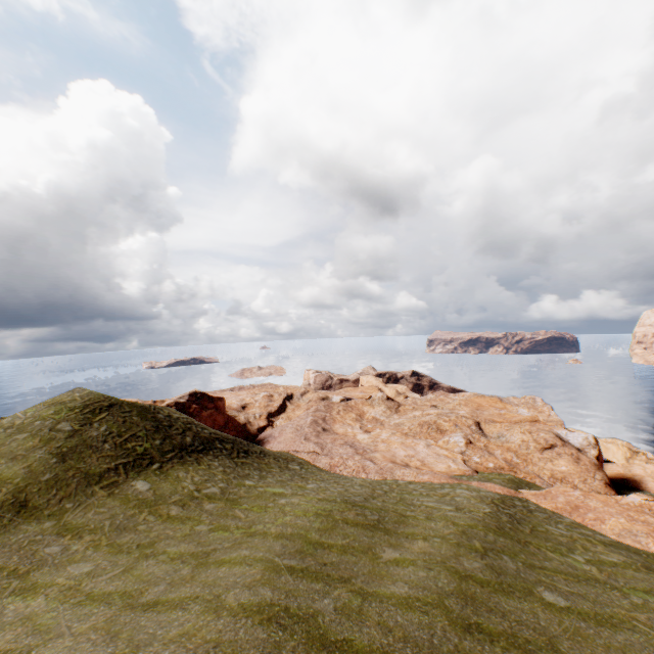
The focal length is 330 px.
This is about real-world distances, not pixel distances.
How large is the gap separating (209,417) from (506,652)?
42233mm

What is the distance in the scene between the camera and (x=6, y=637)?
866 cm

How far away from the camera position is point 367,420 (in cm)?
5366

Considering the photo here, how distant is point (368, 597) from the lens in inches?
398

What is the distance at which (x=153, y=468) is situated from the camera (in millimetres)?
21547

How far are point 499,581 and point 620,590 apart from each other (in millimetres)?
5224

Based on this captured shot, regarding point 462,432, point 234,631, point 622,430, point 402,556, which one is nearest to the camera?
point 234,631

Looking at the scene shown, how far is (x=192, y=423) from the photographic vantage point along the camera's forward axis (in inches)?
1153

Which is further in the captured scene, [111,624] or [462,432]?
[462,432]

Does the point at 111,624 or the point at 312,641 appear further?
the point at 111,624

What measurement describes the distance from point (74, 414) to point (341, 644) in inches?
960

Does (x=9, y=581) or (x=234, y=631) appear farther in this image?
(x=9, y=581)

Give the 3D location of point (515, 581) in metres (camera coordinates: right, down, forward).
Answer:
(7.14, 9.65, 12.38)

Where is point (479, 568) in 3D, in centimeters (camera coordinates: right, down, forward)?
(607, 960, 1298)

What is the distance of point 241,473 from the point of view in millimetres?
25125

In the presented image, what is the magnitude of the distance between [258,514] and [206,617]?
1033cm

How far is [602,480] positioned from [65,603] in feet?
144

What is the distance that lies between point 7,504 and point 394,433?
121ft

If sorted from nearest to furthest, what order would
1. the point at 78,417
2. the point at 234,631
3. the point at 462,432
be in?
the point at 234,631 < the point at 78,417 < the point at 462,432

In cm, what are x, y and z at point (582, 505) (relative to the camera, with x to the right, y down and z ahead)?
(1815, 1264, 2319)

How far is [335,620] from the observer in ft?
27.8

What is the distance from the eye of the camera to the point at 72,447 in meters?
20.8

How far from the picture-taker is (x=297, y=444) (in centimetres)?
4188
